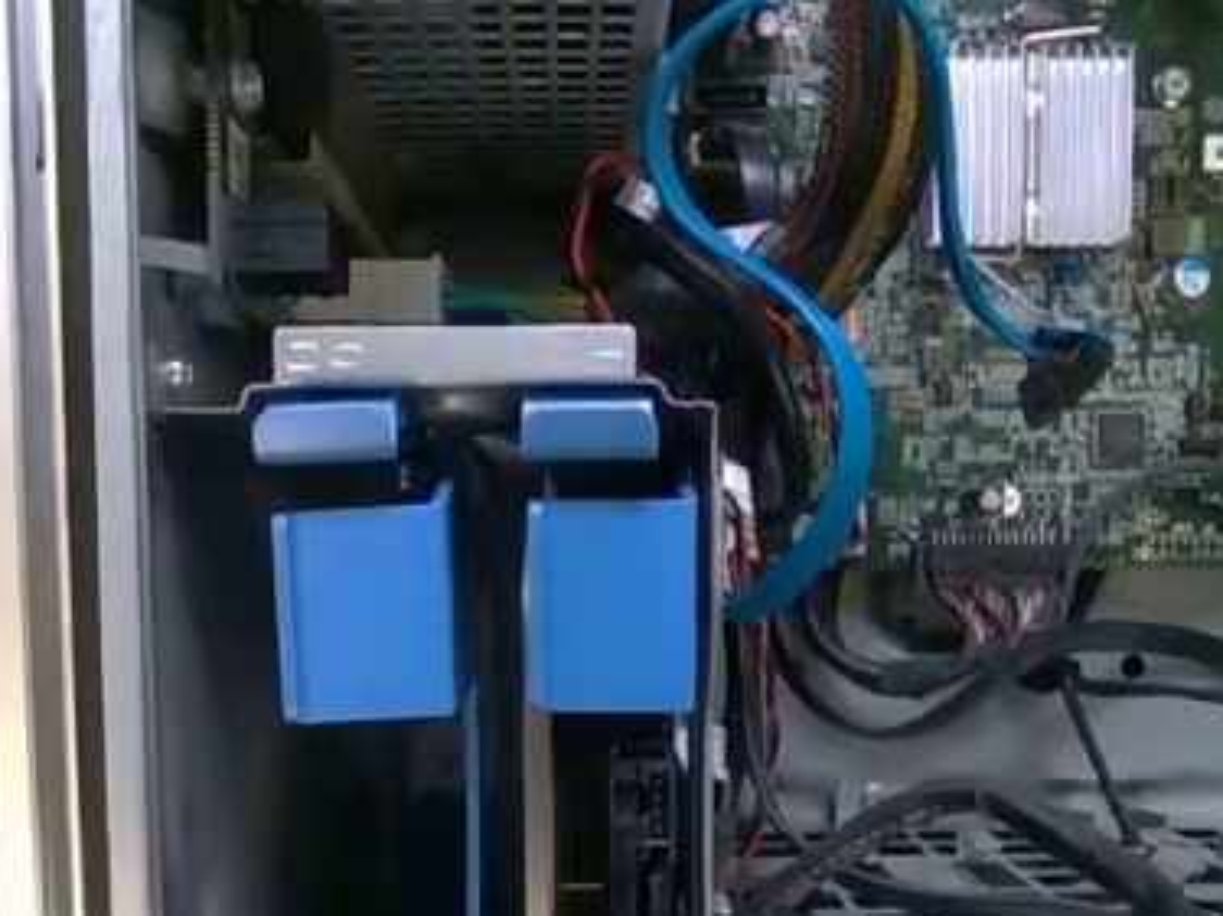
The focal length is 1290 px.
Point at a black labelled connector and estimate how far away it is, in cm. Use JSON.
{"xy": [1074, 360], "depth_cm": 27.8}
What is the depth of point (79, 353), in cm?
14.5
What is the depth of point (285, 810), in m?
0.23
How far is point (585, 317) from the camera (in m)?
0.23
